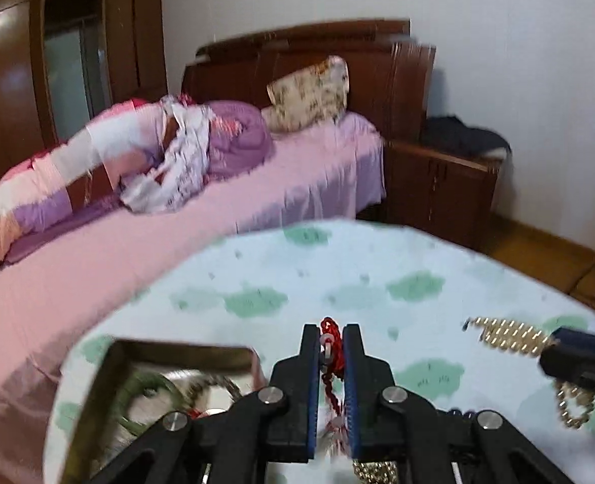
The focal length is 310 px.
closer one (the surface at <367, 70>, the surface at <148, 251>) ... the surface at <148, 251>
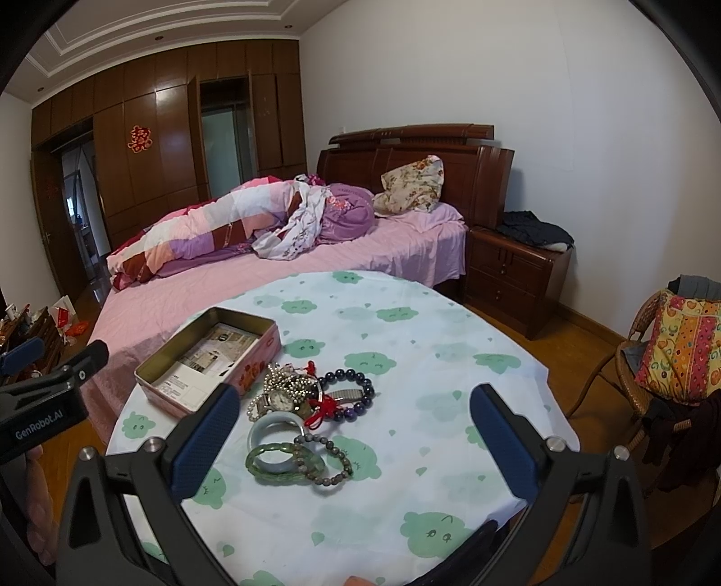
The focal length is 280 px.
closer one (the surface at <198, 430>, the surface at <144, 308>) ... the surface at <198, 430>
